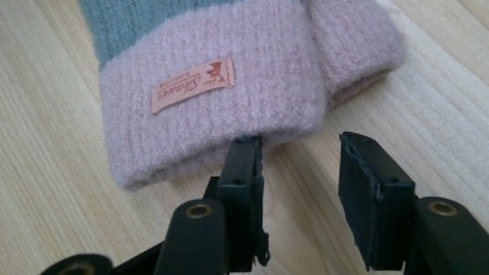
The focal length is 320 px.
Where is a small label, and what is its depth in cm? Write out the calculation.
Position in the image: (206, 77)
Edges: (152, 97), (232, 70)
Apparent size = sqrt((232 - 152)**2 + (97 - 70)**2) = 84 px
Real size ~ 3.1 cm
Distance = focal length * real size / apparent size = 320 * 3.1 / 84 = 11.8 cm
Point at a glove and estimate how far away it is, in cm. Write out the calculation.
Position in the image: (180, 16)
Edges: (101, 76), (311, 32)
Apparent size = sqrt((311 - 101)**2 + (76 - 32)**2) = 215 px
Real size ~ 8.6 cm
Distance = focal length * real size / apparent size = 320 * 8.6 / 215 = 12.8 cm
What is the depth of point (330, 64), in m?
0.122
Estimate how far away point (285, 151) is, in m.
0.131
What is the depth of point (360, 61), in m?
0.121
